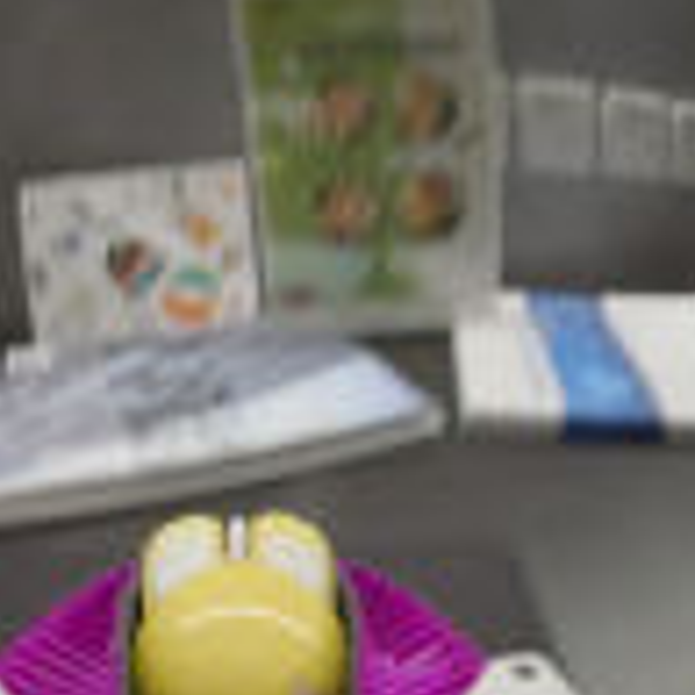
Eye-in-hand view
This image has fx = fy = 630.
Operator: Is the camera more than 20 centimeters away from the point at column 175, row 53? Return a boolean.
Robot: True
Operator: Is the camera more than 16 centimeters away from the point at column 476, row 612? Return a boolean.
Robot: True
Operator: Is the camera more than 10 centimeters away from the point at column 283, row 512? Return a boolean.
Robot: True
